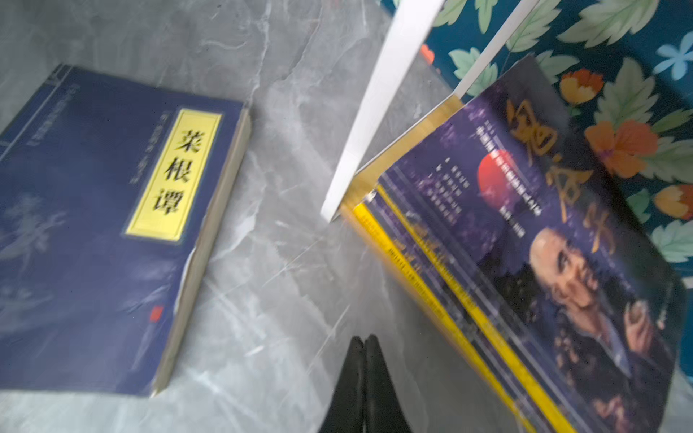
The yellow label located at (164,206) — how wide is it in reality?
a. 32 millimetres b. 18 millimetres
a

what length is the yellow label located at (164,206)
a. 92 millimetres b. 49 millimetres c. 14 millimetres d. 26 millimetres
a

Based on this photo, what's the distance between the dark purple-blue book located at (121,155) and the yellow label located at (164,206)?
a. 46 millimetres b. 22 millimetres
a

